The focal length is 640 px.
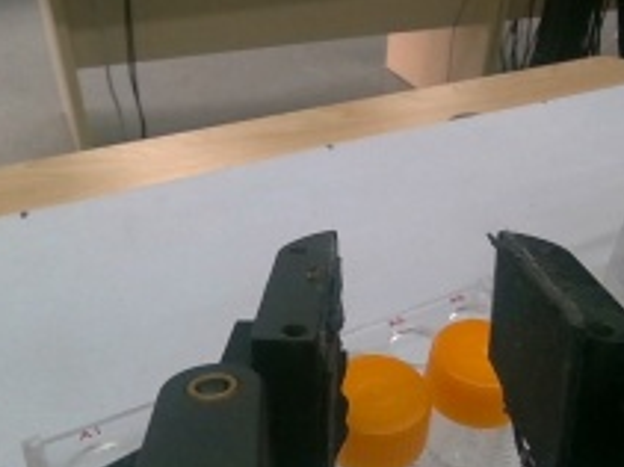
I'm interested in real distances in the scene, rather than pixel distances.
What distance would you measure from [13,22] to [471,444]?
317.5cm

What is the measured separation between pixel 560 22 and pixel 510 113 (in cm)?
111.4

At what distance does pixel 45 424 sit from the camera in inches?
10.13

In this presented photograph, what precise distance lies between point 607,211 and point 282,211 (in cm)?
20.2

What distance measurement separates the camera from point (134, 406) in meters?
0.264

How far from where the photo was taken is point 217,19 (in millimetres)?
1556

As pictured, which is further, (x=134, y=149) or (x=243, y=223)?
(x=134, y=149)

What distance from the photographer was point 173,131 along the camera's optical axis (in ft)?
6.533

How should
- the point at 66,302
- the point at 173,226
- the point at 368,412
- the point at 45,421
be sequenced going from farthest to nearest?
the point at 173,226 > the point at 66,302 > the point at 45,421 > the point at 368,412

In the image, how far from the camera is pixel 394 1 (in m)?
1.686

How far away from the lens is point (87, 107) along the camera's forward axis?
168.5cm

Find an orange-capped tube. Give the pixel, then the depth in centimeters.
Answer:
(377, 435), 10.8 centimeters

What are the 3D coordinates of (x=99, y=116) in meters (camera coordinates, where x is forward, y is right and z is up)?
(1.738, -0.553, 0.302)

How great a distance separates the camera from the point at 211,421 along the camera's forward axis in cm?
6.5

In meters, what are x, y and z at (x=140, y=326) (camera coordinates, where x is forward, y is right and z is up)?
(0.305, -0.080, -0.044)

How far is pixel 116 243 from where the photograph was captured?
0.358 metres

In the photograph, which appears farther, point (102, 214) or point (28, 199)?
point (28, 199)

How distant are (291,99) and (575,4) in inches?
39.82
